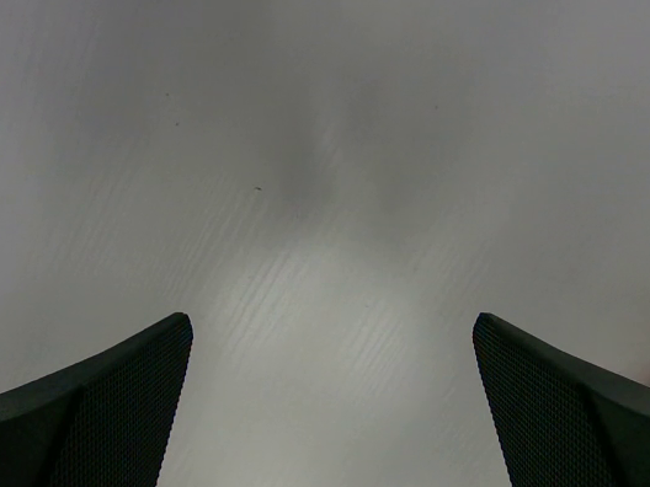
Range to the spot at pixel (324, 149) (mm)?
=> 206
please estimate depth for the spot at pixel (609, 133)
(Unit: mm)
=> 218
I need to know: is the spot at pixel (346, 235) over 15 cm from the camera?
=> yes
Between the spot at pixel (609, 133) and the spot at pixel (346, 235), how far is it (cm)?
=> 13.0
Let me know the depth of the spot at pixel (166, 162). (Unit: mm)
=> 201
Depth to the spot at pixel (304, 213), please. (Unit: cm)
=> 21.4
